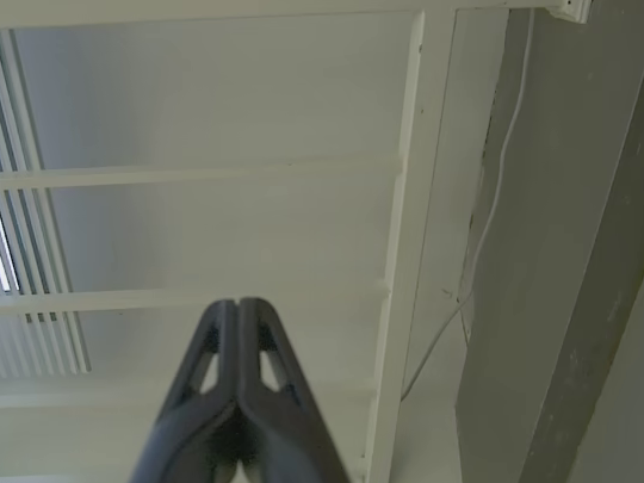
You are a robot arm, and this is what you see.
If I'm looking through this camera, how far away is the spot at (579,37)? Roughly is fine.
Estimated at 67cm.
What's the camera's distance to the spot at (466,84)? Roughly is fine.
Around 88cm.
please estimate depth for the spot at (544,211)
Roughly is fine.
Estimated at 75cm.
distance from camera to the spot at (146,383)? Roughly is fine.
Approximately 107cm.
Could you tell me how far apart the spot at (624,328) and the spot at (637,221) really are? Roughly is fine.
It's about 13cm.
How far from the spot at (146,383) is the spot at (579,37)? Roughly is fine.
Around 87cm, point to point.
